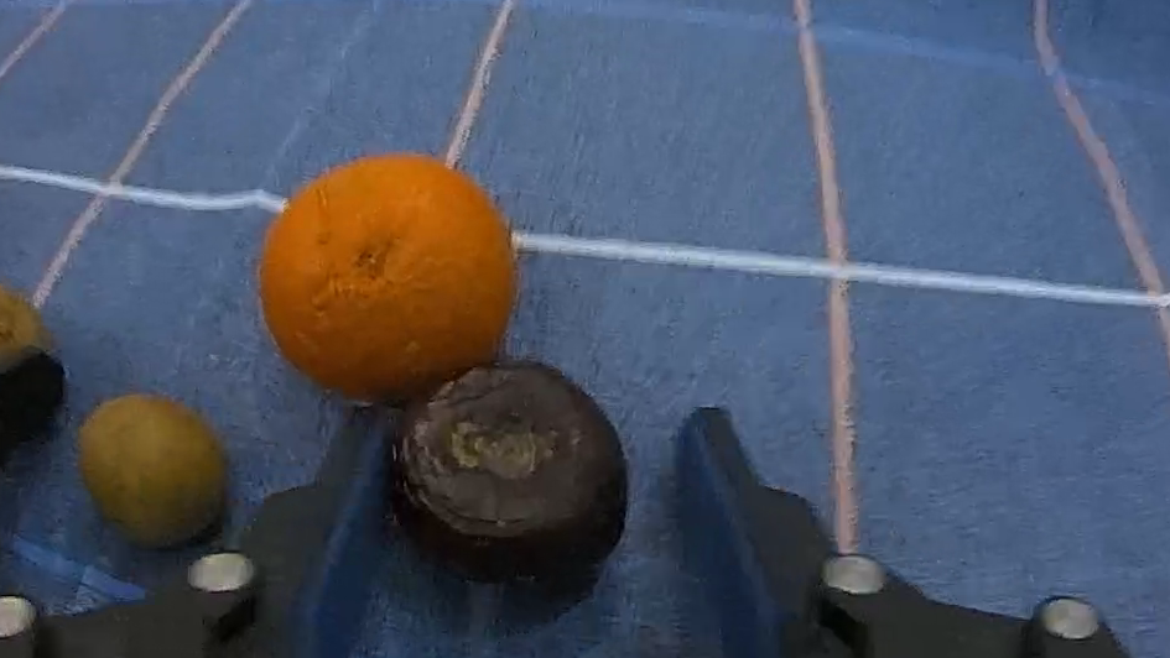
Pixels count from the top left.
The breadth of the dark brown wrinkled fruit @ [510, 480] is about 3.4 centimeters.
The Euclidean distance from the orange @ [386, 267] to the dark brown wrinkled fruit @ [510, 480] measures 3.8 centimeters.
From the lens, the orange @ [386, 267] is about 11.7 centimeters away.
